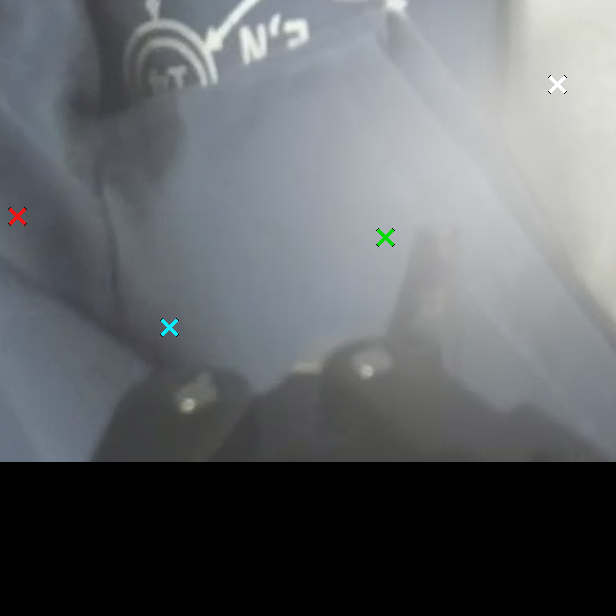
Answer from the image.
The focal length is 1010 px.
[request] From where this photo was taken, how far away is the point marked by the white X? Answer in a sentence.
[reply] The camera's distance to the point marked by the white X comes out to 196mm.
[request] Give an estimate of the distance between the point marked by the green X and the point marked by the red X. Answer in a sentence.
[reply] Going straight from the point marked by the green X to the point marked by the red X covers 74mm.
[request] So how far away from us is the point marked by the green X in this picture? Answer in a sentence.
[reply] The distance between the lens and the point marked by the green X is 193mm.
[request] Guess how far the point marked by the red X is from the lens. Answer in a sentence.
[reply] The estimated depth of the point marked by the red X from the camera is 216mm.
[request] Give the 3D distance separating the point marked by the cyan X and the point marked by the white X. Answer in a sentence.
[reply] The distance separating the point marked by the cyan X and the point marked by the white X is roughly 90mm.
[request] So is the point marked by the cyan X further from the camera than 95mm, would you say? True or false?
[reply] true
